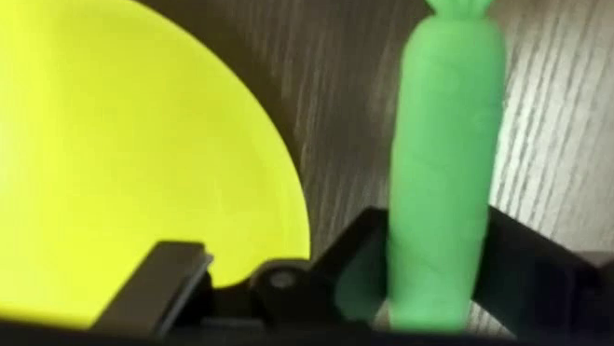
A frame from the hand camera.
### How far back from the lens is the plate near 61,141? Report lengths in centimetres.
It's about 26.0 cm away.

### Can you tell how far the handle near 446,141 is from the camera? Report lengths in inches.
Estimated at 5.0 in.

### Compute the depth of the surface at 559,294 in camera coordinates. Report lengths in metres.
About 0.116 m.

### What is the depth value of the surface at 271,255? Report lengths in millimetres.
265 mm, roughly.

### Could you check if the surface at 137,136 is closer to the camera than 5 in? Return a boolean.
False

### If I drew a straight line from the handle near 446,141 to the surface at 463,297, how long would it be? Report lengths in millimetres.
Approximately 35 mm.

